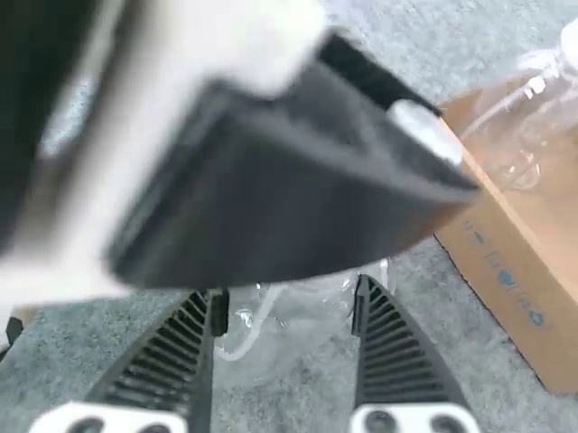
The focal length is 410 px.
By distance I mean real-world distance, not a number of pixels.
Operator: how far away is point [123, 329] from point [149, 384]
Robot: 10.7 cm.
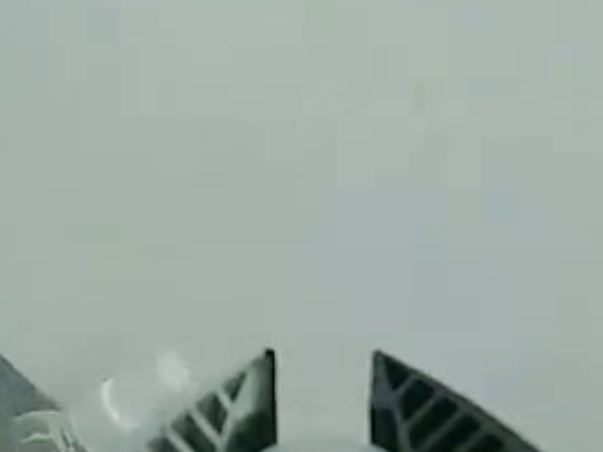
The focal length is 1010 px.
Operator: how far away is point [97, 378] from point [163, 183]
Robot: 11.5 cm.
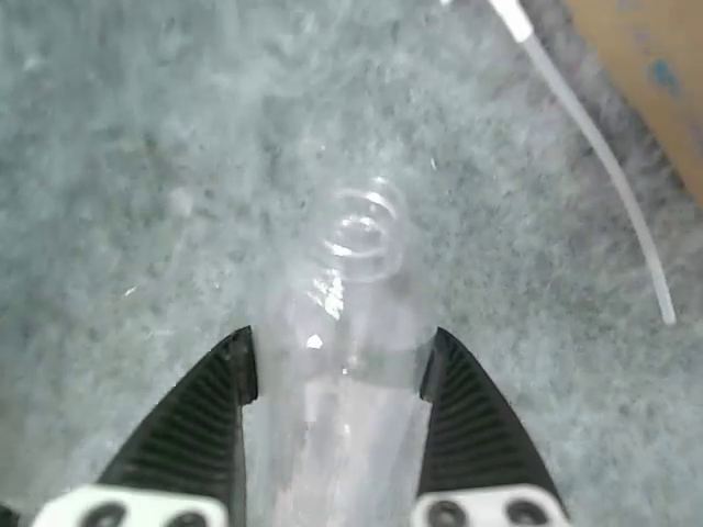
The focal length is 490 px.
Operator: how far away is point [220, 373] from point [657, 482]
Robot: 16.9 cm.
